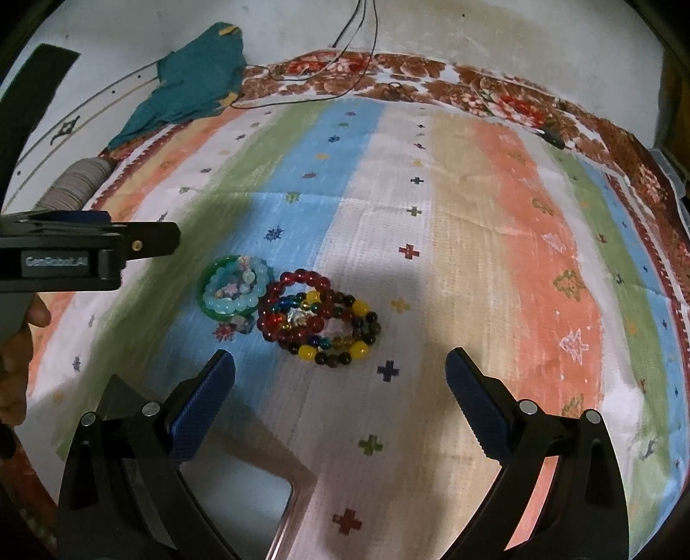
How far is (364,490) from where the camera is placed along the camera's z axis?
0.13 meters

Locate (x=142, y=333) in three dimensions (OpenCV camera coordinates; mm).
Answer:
(-199, 51, 203)

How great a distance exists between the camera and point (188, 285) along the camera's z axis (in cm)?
23.8

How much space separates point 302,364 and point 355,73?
827mm

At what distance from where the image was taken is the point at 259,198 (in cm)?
31.2

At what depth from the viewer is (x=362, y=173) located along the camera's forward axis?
1.078 feet

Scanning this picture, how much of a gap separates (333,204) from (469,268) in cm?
16.3

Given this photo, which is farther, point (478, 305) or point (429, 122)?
point (429, 122)

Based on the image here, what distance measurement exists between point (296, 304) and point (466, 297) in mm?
148

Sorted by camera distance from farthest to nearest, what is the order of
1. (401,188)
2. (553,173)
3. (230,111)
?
1. (230,111)
2. (553,173)
3. (401,188)

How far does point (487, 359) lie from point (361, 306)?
0.372 ft

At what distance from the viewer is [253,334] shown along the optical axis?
211mm

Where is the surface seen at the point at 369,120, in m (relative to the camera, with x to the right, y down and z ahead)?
(0.048, -0.307, 0.439)

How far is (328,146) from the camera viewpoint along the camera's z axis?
1.256ft

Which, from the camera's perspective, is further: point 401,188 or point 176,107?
point 176,107

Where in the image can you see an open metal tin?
(245, 508)

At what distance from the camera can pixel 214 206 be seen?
1.021 ft

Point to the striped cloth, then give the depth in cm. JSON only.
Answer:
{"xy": [496, 241], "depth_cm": 25.2}

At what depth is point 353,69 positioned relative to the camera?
64.0cm
